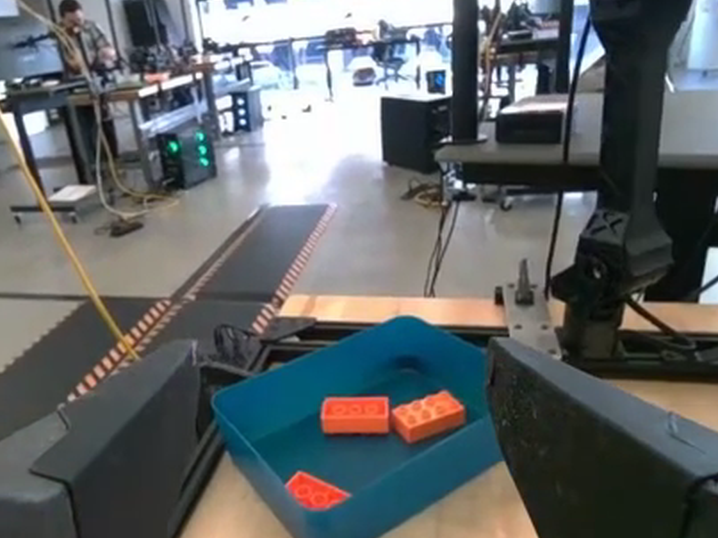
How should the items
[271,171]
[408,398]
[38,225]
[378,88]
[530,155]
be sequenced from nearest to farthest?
[408,398] < [530,155] < [38,225] < [271,171] < [378,88]

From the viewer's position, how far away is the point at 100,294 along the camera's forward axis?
9.494 ft

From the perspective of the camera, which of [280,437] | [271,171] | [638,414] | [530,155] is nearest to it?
[638,414]

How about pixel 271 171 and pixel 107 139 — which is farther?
pixel 271 171

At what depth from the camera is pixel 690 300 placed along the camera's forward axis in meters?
0.93

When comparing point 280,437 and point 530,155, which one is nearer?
point 280,437

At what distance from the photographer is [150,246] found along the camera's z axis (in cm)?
348.9

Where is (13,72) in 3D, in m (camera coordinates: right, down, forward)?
(-2.390, -1.368, 3.724)

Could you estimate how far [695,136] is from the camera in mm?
958

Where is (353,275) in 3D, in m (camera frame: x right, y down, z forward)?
(-0.036, 0.033, 2.929)

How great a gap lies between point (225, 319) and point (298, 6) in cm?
358.4

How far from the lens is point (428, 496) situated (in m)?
0.48

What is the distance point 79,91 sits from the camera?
12.963 feet

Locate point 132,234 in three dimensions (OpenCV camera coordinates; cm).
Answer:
(-152.0, -23.3, 372.3)

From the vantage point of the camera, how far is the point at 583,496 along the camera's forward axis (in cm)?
8.0

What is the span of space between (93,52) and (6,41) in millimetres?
626

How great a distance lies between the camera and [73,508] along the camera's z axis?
57mm

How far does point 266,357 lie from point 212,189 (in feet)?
13.36

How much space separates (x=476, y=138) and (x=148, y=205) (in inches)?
146.21

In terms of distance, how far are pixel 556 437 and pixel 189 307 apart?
108.84 inches

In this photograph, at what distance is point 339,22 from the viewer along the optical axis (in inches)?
202.53

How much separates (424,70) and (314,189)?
166.8cm

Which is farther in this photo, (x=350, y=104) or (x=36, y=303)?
(x=350, y=104)
